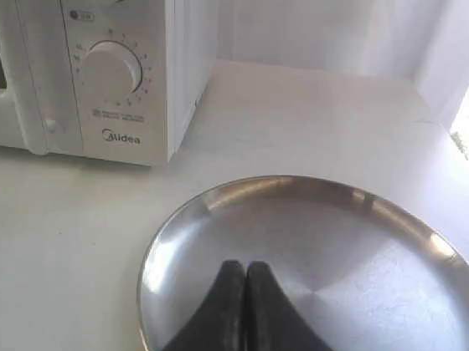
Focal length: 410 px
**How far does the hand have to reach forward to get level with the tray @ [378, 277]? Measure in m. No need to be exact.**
Roughly 0.18 meters.

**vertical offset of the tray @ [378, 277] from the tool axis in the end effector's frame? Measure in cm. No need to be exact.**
Down by 11 centimeters.

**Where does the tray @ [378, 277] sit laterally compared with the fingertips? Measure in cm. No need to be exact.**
Right by 11 centimeters.

